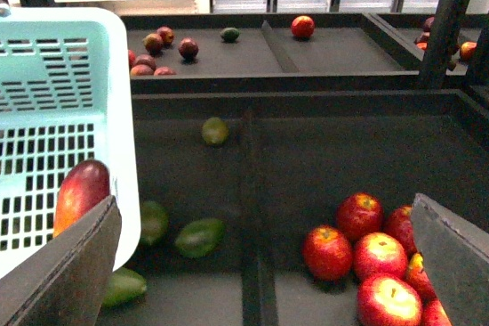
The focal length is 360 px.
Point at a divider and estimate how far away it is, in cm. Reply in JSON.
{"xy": [251, 219], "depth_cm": 64.3}
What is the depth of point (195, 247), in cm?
56.9
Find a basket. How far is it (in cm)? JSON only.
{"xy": [34, 122], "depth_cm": 51.2}
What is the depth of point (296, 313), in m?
0.512
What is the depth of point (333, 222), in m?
0.666
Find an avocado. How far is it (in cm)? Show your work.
Location: (200, 238)
Endpoints: (177, 249), (223, 226)
Apparent span = √((223 - 177)² + (249 - 226)²) = 51 px
True span ≈ 8.5 cm
Depth = focal length · true span / apparent span = 360 · 8.5 / 51 = 60.0 cm
